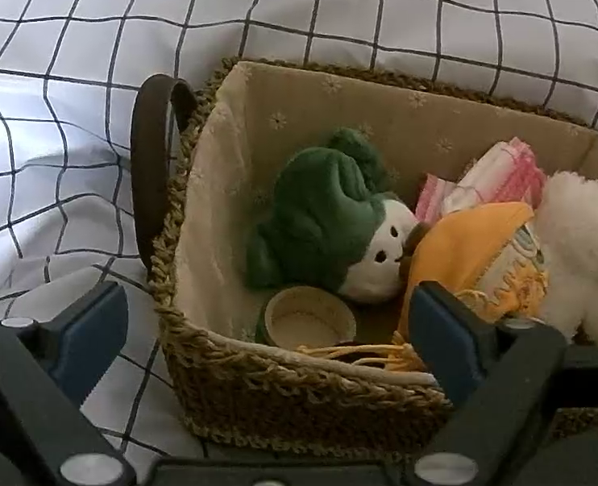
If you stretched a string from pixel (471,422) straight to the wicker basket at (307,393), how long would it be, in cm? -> It's about 10.7 cm.
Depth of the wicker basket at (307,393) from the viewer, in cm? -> Somewhere near 17.6 cm.
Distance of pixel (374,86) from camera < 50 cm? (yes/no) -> Yes
